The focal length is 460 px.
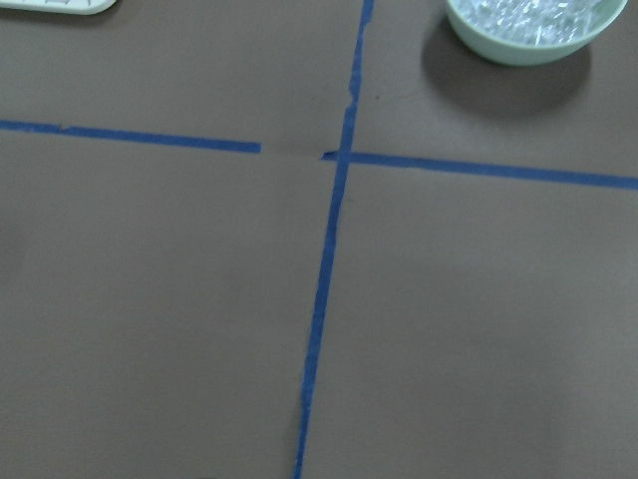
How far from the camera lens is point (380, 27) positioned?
1.343 feet

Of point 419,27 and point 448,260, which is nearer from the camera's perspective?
point 448,260

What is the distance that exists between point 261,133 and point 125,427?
0.260 metres

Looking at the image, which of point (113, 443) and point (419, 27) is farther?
point (419, 27)

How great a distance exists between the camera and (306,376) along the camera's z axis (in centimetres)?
34.4

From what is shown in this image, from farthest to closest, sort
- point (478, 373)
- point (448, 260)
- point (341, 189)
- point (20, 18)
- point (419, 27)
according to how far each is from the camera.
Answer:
point (20, 18) → point (419, 27) → point (341, 189) → point (448, 260) → point (478, 373)

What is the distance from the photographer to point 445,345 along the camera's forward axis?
338 millimetres

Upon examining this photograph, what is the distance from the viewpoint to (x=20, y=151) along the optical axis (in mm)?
424

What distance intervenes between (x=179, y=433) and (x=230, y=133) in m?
0.246

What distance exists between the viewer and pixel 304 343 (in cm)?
35.0

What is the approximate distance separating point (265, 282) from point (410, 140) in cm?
16.6

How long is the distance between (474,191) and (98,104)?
34.4cm

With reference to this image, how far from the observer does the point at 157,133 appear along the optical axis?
411mm

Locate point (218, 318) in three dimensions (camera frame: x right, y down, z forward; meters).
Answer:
(-0.080, 0.064, 0.363)

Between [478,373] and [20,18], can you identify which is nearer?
[478,373]

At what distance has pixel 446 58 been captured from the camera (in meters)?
0.394

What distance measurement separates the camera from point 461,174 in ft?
1.207

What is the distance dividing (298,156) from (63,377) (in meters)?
0.261

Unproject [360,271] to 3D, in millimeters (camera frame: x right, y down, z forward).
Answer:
(31, 26, 359)

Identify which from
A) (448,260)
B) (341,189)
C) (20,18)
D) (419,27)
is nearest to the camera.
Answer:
(448,260)

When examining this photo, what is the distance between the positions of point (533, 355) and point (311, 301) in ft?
0.542

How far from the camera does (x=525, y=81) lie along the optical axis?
0.380 meters

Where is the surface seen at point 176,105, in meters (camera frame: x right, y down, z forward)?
(-0.129, -0.120, 0.416)
